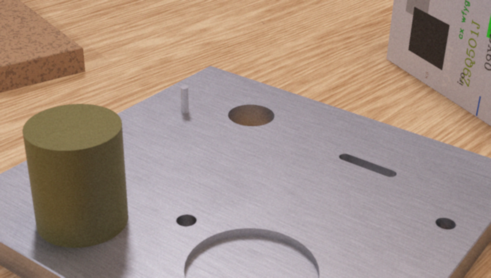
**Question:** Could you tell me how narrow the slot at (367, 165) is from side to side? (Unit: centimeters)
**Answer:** Around 0.7 cm.

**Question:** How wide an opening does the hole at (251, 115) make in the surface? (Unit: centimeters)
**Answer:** Around 2.6 cm.

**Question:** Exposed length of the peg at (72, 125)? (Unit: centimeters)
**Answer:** Around 4.6 cm.

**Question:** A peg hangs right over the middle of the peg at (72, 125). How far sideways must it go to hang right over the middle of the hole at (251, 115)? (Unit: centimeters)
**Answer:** Around 12.4 cm.

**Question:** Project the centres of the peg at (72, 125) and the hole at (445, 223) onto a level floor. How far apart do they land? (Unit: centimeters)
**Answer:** Around 15.8 cm.

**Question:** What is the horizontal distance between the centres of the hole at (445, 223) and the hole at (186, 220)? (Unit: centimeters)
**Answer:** Around 11.3 cm.

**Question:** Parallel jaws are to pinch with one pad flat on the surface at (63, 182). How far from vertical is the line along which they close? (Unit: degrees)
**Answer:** Around 90°.

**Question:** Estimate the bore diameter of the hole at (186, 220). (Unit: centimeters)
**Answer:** Around 0.9 cm.

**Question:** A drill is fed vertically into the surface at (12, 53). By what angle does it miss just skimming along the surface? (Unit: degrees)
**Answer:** Around 90°.

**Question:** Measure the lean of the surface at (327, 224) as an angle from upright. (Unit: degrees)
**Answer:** Around 90°.

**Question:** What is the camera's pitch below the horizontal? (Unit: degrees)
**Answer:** Around 30°.

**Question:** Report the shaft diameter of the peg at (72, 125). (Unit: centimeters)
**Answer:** Around 3.9 cm.

